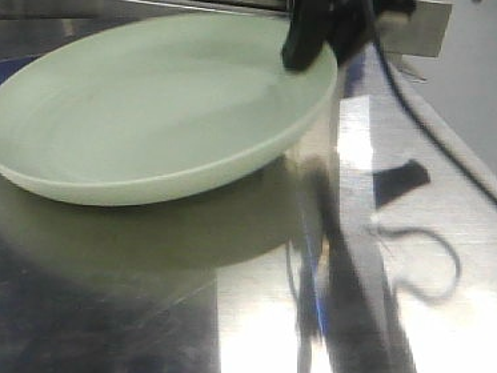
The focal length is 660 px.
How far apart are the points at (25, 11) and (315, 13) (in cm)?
41.6
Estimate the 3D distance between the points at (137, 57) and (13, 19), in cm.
25.9
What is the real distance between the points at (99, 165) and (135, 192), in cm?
7.5
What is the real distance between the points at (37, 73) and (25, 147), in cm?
7.9
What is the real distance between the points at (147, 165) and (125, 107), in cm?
8.6
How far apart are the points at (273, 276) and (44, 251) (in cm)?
12.5
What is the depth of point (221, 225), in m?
0.350
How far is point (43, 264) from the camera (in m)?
0.350
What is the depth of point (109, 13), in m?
0.716
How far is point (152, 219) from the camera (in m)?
0.347
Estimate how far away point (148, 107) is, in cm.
44.7
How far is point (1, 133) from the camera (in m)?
0.413
